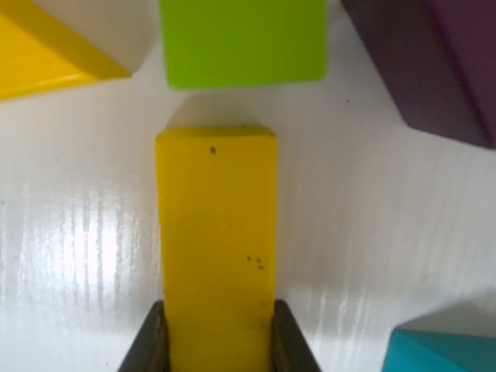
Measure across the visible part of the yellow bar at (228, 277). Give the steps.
Real size ≈ 2.8 cm
Edge pixels: (164, 277), (274, 277)
Size in pixels = 274 - 164 = 110 px
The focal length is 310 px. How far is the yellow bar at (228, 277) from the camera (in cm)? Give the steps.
Distance from the camera = focal length × real size / size in pixels = 310 × 2.8 / 110 = 7.9 cm
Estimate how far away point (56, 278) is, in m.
0.098
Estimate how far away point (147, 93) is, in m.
0.090
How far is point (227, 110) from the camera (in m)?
0.092
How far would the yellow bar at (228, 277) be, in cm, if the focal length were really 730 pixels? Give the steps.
Distance from the camera = focal length × real size / size in pixels = 730 × 2.8 / 110 = 18.6 cm
